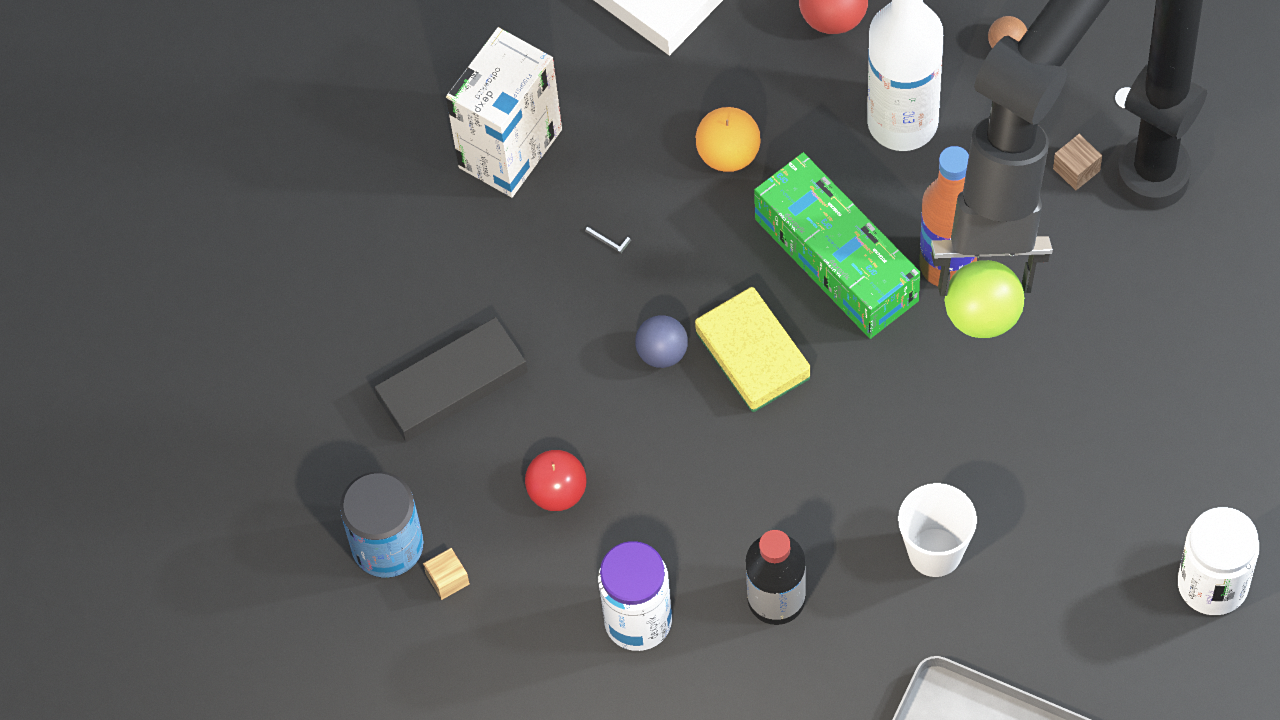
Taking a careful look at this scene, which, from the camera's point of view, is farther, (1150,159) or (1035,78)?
(1150,159)

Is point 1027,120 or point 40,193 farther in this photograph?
point 40,193

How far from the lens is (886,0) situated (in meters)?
4.236

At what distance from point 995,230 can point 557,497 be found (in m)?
0.574

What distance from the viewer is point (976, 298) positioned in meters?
3.704

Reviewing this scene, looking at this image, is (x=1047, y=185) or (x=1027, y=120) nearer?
(x=1027, y=120)

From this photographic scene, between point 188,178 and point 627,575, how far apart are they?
72.0 centimetres

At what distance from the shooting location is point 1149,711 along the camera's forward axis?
3880mm

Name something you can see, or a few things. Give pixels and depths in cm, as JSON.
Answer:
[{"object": "block", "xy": [446, 573], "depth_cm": 394.0}, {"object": "jar", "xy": [1218, 561], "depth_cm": 381.2}]

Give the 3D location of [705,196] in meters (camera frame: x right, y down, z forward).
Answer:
(0.070, -0.174, 4.145)

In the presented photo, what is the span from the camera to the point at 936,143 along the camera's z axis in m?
4.160

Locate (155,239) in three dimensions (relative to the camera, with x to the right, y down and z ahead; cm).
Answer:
(-51.5, -12.8, 415.1)

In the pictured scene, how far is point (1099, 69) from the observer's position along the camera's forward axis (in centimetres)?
418.9

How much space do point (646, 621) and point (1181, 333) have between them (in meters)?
0.655

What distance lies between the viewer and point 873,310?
157.79 inches

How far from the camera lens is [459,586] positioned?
395.8 cm

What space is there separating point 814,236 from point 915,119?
175 mm

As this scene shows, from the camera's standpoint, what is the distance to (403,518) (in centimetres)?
388.3
